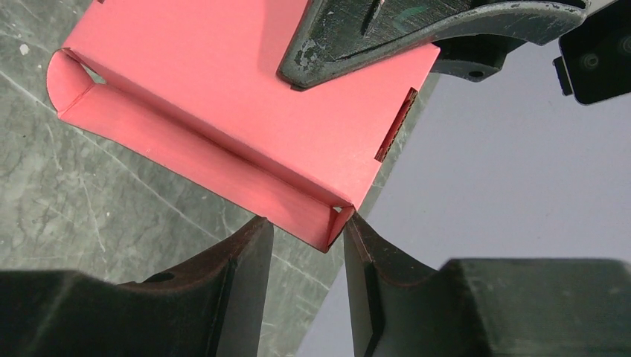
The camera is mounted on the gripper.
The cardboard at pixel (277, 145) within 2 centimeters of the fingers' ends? No.
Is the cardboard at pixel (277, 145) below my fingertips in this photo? No.
